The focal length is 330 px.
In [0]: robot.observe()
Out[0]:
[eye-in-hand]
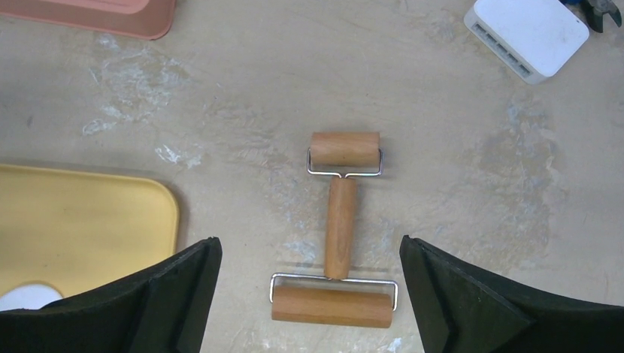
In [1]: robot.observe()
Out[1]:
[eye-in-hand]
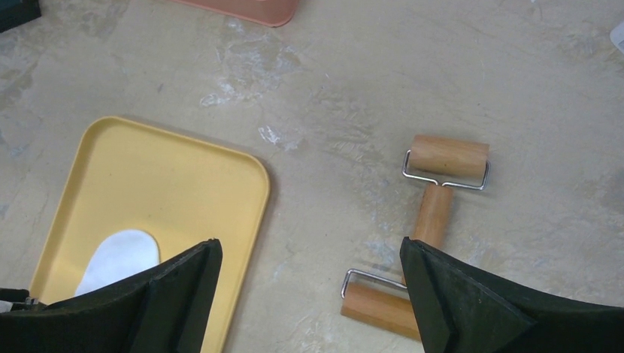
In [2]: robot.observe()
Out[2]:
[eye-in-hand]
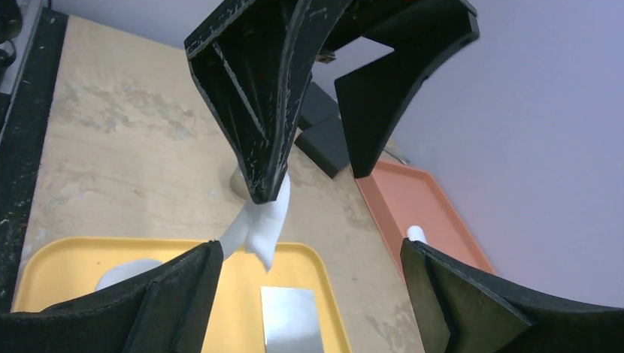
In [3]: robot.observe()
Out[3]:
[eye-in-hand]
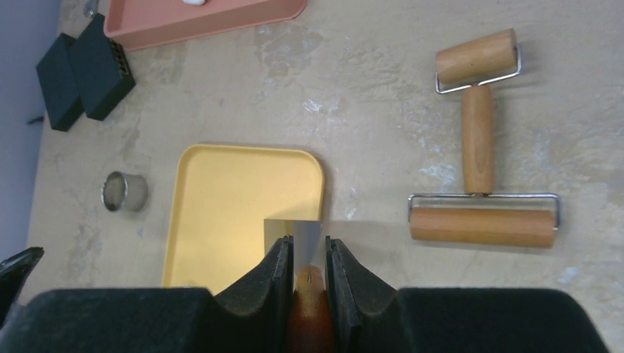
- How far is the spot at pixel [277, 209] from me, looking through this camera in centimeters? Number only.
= 38
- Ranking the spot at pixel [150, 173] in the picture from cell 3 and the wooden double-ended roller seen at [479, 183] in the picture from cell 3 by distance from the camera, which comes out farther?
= spot at pixel [150, 173] in the picture from cell 3
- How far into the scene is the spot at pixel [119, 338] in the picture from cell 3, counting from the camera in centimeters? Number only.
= 3
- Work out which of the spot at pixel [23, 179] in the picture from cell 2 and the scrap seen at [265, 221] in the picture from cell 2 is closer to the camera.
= scrap seen at [265, 221] in the picture from cell 2
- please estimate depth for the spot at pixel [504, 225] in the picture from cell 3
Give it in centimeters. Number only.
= 25
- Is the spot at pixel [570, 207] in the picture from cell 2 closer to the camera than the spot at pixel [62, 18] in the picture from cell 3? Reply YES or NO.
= YES.
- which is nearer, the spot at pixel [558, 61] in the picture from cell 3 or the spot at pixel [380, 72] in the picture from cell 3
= spot at pixel [558, 61] in the picture from cell 3
